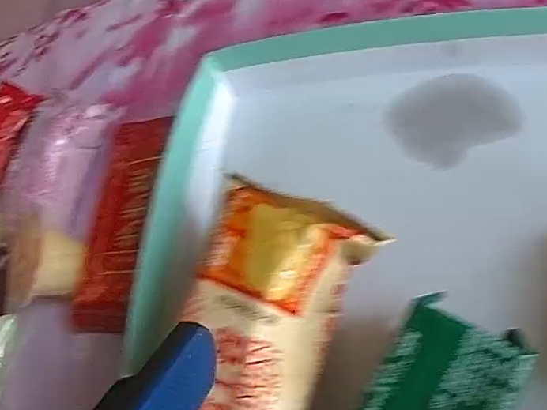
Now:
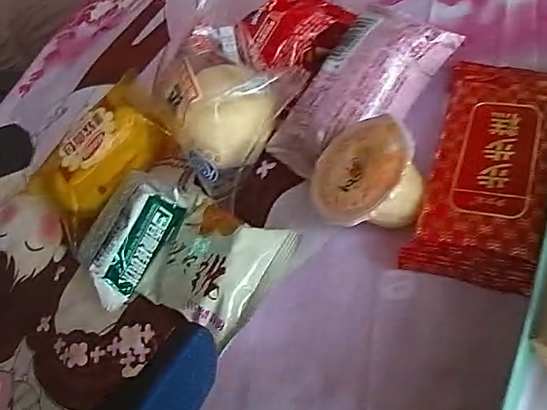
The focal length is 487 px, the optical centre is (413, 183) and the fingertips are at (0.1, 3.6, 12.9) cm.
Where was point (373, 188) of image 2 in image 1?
[28, 271]
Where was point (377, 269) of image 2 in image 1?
[67, 335]
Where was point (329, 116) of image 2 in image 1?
[14, 211]
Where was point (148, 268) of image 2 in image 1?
out of view
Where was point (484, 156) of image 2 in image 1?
[122, 217]
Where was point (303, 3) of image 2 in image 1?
[11, 103]
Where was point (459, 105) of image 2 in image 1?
[112, 170]
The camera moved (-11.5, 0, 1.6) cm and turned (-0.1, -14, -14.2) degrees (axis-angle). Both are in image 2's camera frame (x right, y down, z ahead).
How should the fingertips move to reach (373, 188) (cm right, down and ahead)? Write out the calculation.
Same point in image 1: (28, 271)
Lens distortion: too large to triangulate
Estimated depth ≈ 18.4 cm
Right of the camera = (x - centre x) · depth / focal length = (373 - 413) · 18.4 / 487 = -1.5 cm
Down from the camera = (y - centre y) · depth / focal length = (188 - 183) · 18.4 / 487 = 0.2 cm
From the fingertips = (right, down, depth) - fingertips = (-1.5, 0.2, 18.4) - (0.1, 3.6, 12.9) = (-1.6, -3.4, 5.5) cm
Would closing now pinch that exact spot? no
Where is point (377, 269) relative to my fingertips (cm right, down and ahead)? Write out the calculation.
Same point in image 1: (67, 335)
Lens distortion: too large to triangulate
Estimated depth ≈ 20.2 cm
Right of the camera = (x - centre x) · depth / focal length = (377 - 413) · 20.2 / 487 = -1.5 cm
Down from the camera = (y - centre y) · depth / focal length = (269 - 183) · 20.2 / 487 = 3.6 cm
From the fingertips = (right, down, depth) - fingertips = (-1.5, 3.6, 20.2) - (0.1, 3.6, 12.9) = (-1.6, 0.0, 7.3) cm
Would closing now pinch that exact spot? no
